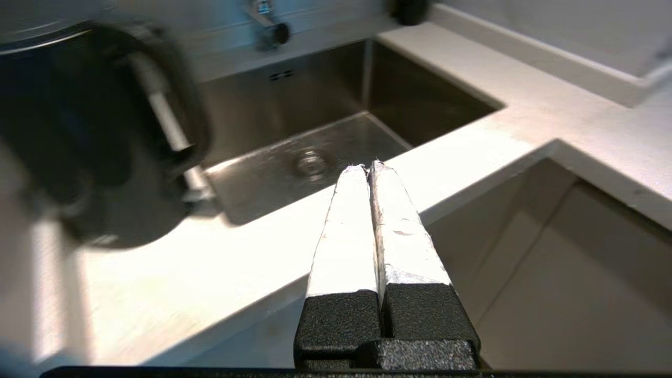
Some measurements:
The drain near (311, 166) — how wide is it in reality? Something like 3.1 inches.
